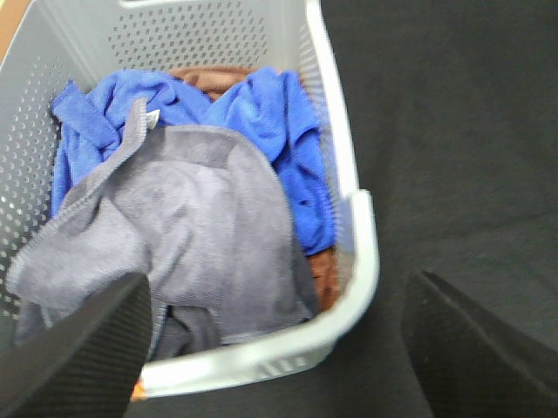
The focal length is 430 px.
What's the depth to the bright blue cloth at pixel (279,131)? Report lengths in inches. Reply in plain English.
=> From the viewpoint of this photo, the bright blue cloth at pixel (279,131) is 15.7 inches away.
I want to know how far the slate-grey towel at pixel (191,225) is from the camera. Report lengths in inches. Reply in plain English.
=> The z-distance from the camera to the slate-grey towel at pixel (191,225) is 13.2 inches.
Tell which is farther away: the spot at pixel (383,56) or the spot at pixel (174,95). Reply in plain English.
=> Between the spot at pixel (174,95) and the spot at pixel (383,56), the one that lies farther from the camera is the spot at pixel (383,56).
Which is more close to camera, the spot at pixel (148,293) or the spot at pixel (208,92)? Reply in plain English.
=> Between the spot at pixel (148,293) and the spot at pixel (208,92), the one more in the foreground is the spot at pixel (148,293).
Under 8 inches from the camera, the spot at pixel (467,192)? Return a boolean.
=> false
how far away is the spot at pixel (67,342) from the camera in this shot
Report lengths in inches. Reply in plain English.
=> The distance from the camera to the spot at pixel (67,342) is 3.2 inches.
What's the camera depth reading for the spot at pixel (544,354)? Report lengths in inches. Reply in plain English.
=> Seen from the camera, the spot at pixel (544,354) lies at a depth of 3.1 inches.
